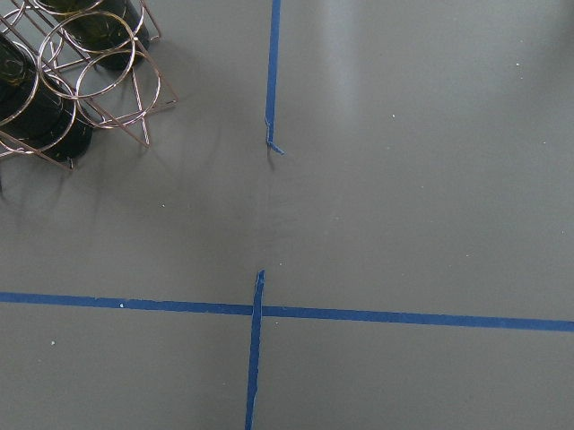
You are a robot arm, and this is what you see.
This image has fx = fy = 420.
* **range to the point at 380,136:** 443 millimeters.
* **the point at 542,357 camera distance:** 385 millimeters.
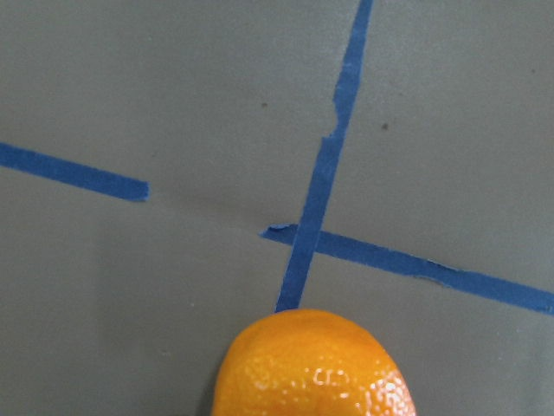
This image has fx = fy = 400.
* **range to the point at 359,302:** 177 millimeters.
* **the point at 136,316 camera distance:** 174 millimeters.
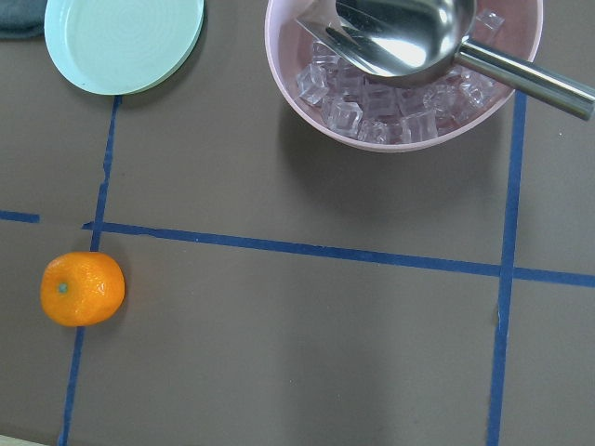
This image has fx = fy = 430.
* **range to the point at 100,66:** 467 millimeters.
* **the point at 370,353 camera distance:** 390 millimeters.
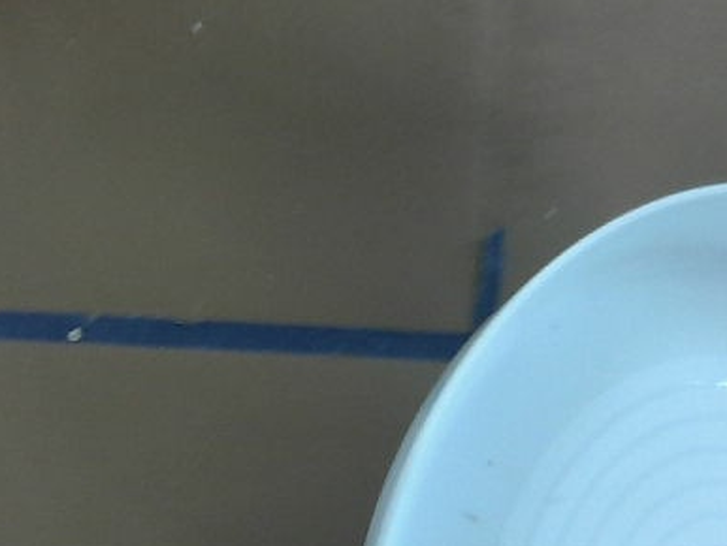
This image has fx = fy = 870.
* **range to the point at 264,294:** 312 millimeters.
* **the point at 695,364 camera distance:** 203 millimeters.
